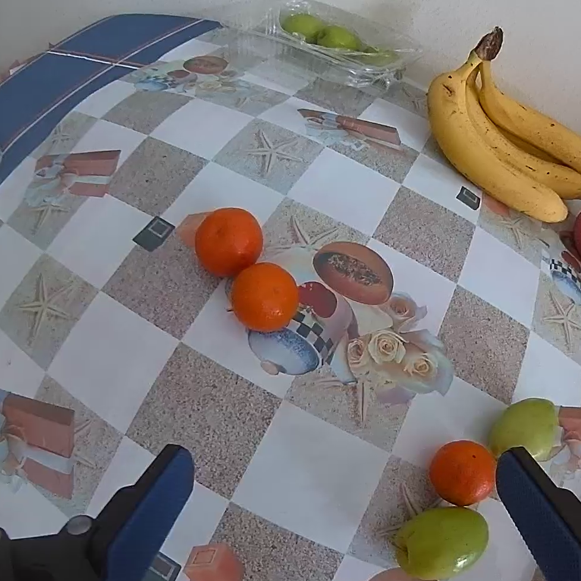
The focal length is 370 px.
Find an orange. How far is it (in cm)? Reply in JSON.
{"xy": [264, 295], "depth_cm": 17.6}
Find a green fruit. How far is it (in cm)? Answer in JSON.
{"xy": [439, 542], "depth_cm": 14.7}
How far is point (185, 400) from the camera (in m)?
0.177
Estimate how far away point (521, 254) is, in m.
0.263
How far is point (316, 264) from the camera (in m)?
0.221
